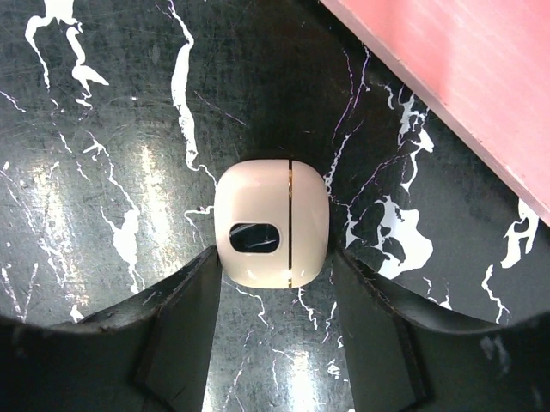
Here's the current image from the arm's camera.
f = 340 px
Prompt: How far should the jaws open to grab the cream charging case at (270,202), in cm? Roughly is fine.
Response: 4 cm

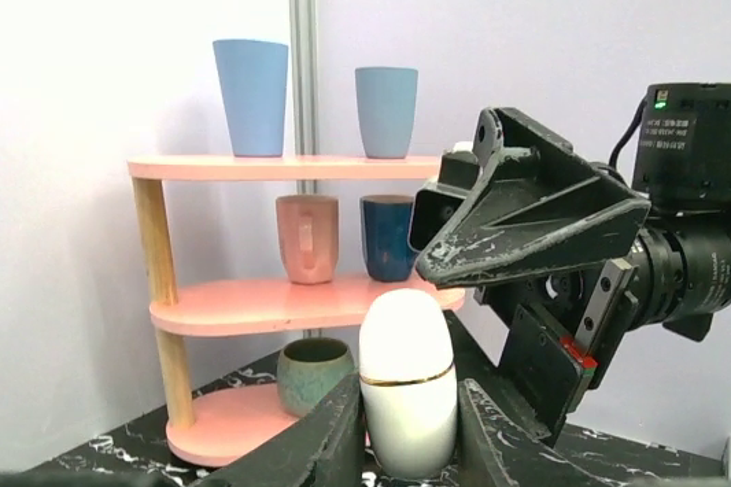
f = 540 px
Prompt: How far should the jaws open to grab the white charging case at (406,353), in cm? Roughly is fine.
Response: 2 cm

